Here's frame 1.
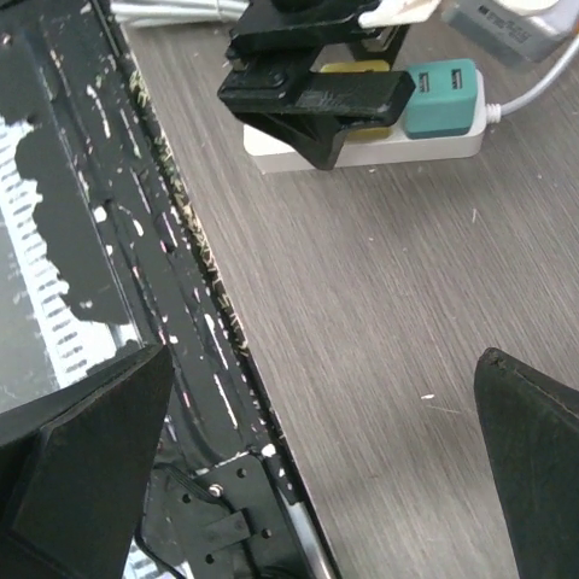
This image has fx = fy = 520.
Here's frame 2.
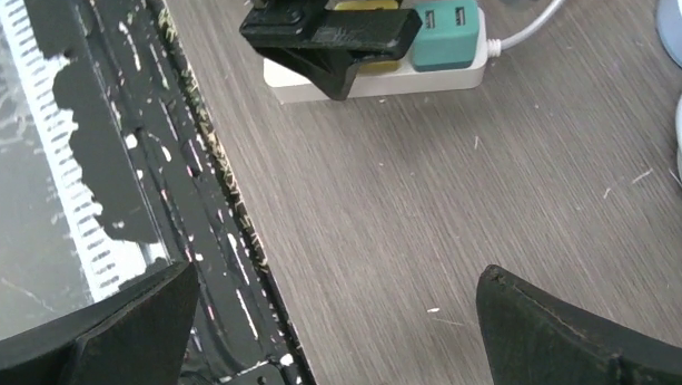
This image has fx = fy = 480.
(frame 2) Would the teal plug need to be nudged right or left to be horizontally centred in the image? left
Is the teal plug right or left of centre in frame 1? right
